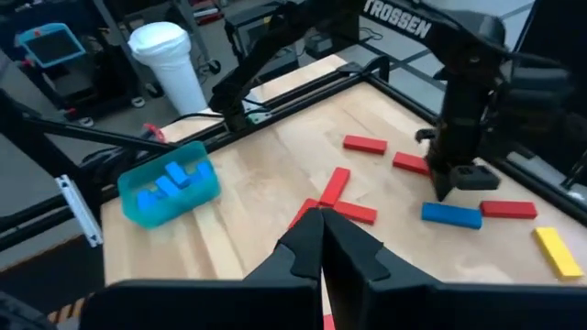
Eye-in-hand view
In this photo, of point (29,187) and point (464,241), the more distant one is point (29,187).
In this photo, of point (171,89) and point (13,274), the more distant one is point (171,89).
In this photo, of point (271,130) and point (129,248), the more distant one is point (271,130).
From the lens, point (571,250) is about 433 mm away.
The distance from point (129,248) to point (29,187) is 2147 mm.
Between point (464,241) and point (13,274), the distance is 2150 mm.
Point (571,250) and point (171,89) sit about 2297 mm from each other.
